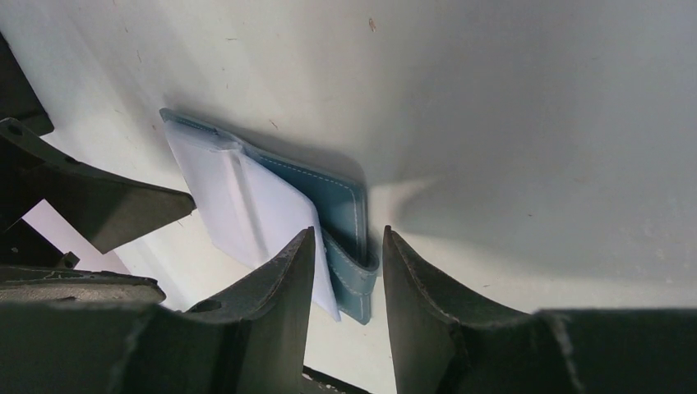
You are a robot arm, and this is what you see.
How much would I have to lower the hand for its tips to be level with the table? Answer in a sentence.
The tips are 1.8 centimetres up.
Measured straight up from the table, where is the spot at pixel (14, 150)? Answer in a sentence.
It's 7.8 centimetres up.
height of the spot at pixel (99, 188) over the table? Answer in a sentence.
It's 5.5 centimetres up.
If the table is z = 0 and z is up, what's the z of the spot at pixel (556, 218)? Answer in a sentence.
It's 0.0 centimetres up.
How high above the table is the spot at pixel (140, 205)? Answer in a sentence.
Its height is 4.2 centimetres.
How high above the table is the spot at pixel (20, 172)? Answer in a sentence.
It's 8.2 centimetres up.
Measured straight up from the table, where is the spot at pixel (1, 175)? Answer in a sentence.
Its height is 9.0 centimetres.
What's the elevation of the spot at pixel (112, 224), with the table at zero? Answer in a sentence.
Its height is 5.9 centimetres.
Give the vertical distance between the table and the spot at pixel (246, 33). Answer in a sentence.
Its height is 0.0 centimetres.
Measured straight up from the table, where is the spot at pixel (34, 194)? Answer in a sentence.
It's 8.3 centimetres up.
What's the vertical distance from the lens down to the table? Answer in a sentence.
The camera is at 10.2 centimetres.
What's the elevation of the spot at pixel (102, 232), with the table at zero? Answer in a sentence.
Its height is 6.6 centimetres.
